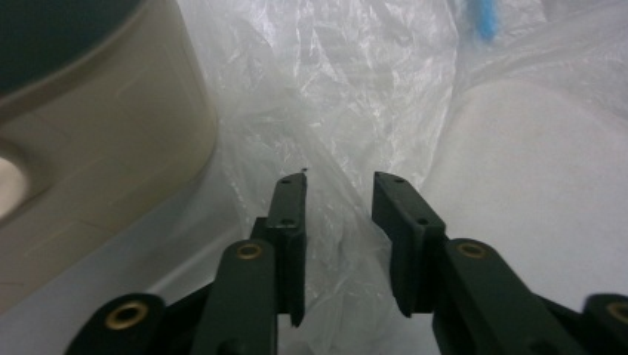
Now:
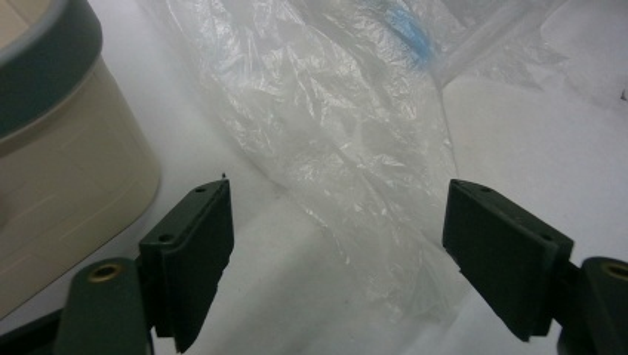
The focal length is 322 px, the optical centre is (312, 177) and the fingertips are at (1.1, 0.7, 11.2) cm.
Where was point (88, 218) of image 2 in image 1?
[140, 182]
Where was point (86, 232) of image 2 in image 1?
[137, 198]
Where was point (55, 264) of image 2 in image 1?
[103, 229]
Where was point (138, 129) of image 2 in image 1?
[199, 73]
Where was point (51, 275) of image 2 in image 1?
[97, 241]
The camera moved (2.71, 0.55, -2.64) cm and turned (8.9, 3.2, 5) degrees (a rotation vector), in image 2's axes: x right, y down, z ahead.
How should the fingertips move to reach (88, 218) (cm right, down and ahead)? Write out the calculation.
In image 1: (140, 182)
Lens distortion: small
Without the rotation = (140, 182) rotated by (-8.9, -3.2, -5) degrees = (116, 250)
Disparity in y = 250 − 218 = 32 px
Pixels from centre = 250 − 177 = 73 px
Depth = (focal length × move down − pixels from centre × move ahead) ÷ disparity = (322 × 0.55 − 73 × (-2.64)) ÷ 32 = (177.1 − (-192.72)) ÷ 32 = 369.82 ÷ 32 = 11.6 cm
Right of the camera = (x − centre x) × depth ÷ focal length = (88 − 312) × 11.6 ÷ 322 = -8.1 cm
Down from the camera = (y − centre y) × depth ÷ focal length = (218 − 177) × 11.6 ÷ 322 = 1.5 cm
From the fingertips = (right, down, depth) − fingertips = (-8.1, 1.5, 11.6) − (1.1, 0.7, 11.2) = (-9.2, 0.8, 0.4) cm
Between the fingers? no
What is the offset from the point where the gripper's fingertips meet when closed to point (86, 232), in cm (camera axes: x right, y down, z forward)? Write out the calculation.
In image 1: (137, 198)
Lens distortion: small
Without the rotation = (137, 198) rotated by (-8.9, -3.2, -5) degrees = (113, 268)
Disparity in y = 268 − 232 = 36 px
Pixels from centre = 268 − 177 = 91 px
Depth = (focal length × move down − pixels from centre × move ahead) ÷ disparity = (322 × 0.55 − 91 × (-2.64)) ÷ 36 = (177.1 − (-240.24)) ÷ 36 = 417.34 ÷ 36 = 11.6 cm
Right of the camera = (x − centre x) × depth ÷ focal length = (86 − 312) × 11.6 ÷ 322 = -8.1 cm
Down from the camera = (y − centre y) × depth ÷ focal length = (232 − 177) × 11.6 ÷ 322 = 2.0 cm
From the fingertips = (right, down, depth) − fingertips = (-8.1, 2.0, 11.6) − (1.1, 0.7, 11.2) = (-9.2, 1.3, 0.4) cm
Between the fingers? no
